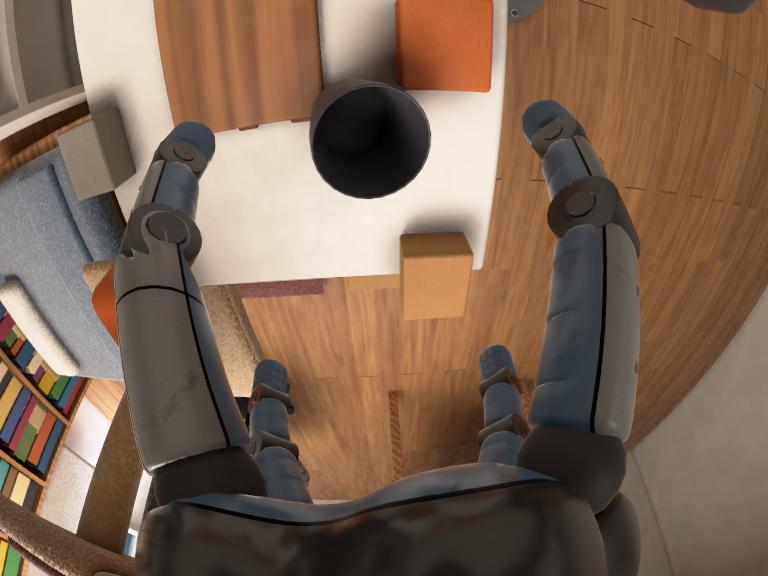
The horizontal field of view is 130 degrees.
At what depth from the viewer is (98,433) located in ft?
6.944

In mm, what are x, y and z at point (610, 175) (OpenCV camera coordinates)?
(912, -453, 1105)

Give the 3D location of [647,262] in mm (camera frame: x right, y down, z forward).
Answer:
(1375, -133, 1397)

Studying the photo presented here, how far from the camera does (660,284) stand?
1503mm

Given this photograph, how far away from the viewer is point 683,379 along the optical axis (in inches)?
92.51

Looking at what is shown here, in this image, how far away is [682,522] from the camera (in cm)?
219.5

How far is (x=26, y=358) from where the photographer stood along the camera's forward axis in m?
1.143

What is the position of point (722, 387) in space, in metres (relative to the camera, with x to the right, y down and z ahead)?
(3.450, 1.014, 2.115)

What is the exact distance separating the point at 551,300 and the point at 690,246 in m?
2.119

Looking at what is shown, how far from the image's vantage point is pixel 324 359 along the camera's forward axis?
171.2cm

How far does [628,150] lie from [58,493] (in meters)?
3.873

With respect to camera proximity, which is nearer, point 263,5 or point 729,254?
point 263,5

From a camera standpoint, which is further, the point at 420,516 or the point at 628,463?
the point at 628,463

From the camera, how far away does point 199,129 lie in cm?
9.0

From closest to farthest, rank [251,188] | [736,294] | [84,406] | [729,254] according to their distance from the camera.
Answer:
[251,188], [729,254], [736,294], [84,406]

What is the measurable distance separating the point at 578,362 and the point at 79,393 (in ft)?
8.804

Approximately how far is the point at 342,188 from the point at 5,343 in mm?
2238

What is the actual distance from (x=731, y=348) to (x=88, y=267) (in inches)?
174.08

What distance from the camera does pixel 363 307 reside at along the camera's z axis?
1490mm

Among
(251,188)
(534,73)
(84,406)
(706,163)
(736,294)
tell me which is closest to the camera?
(251,188)

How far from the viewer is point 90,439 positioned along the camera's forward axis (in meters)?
1.993

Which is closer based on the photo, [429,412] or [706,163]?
[706,163]

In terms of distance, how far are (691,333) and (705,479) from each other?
6.810 feet
